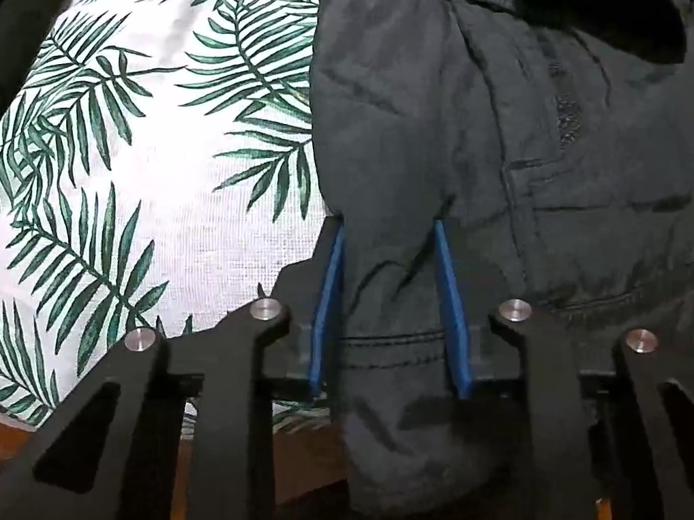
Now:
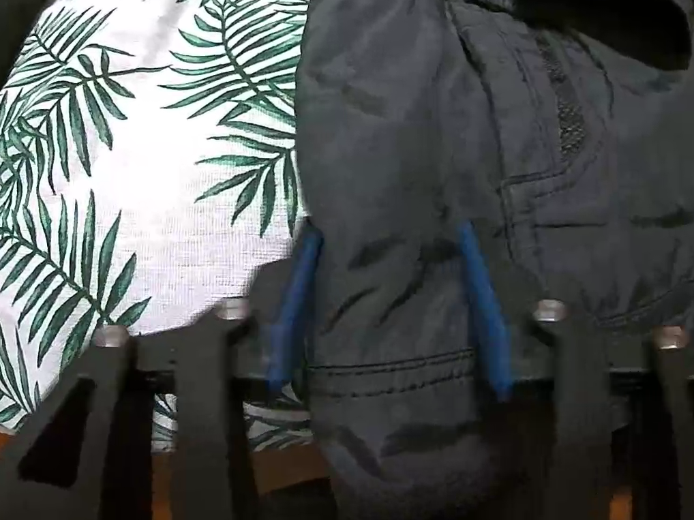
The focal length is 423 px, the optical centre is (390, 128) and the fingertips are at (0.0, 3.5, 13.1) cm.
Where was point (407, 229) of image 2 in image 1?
[416, 212]
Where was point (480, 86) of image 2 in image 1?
[483, 81]
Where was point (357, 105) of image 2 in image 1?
[368, 101]
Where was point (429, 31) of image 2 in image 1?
[434, 31]
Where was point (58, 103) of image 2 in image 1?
[77, 102]
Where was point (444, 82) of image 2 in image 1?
[448, 78]
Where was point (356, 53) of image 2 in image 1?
[366, 52]
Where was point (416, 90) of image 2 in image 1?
[423, 86]
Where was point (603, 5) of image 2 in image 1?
[600, 3]
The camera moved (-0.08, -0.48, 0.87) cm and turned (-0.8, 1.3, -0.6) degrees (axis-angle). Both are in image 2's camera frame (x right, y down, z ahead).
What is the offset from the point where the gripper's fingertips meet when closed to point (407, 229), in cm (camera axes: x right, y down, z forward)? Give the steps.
In image 1: (416, 212)
Lens distortion: small
Corrected for the turn = (416, 212) rotated by (0.8, -1.3, 0.6) degrees = (405, 206)
Shift in y = 206 - 229 = -23 px
Pixels from centre = 206 - 128 = 78 px
Depth = (focal length · move down - pixels from centre · move ahead) / shift = (423 · (-0.48) - 78 · 0.87) / (-23) = (-203.04 - 67.86) / (-23) = -270.9 / (-23) = 11.8 cm
Right of the camera = (x - centre x) · depth / focal length = (407 - 390) · 11.8 / 423 = 0.5 cm
Down from the camera = (y - centre y) · depth / focal length = (229 - 128) · 11.8 / 423 = 2.8 cm
Offset = (right, down, depth) - fingertips = (0.5, 2.8, 11.8) - (0.0, 3.5, 13.1) = (0.5, -0.7, -1.3) cm
Between the fingers? yes
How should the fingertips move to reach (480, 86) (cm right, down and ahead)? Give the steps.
In image 1: (483, 81)
Lens distortion: too large to triangulate
Estimated depth ≈ 15.9 cm
Right of the camera = (x - centre x) · depth / focal length = (480 - 390) · 15.9 / 423 = 3.4 cm
Down from the camera = (y - centre y) · depth / focal length = (86 - 128) · 15.9 / 423 = -1.6 cm
Offset = (right, down, depth) - fingertips = (3.4, -1.6, 15.9) - (0.0, 3.5, 13.1) = (3.4, -5.1, 2.8) cm
Between the fingers? no
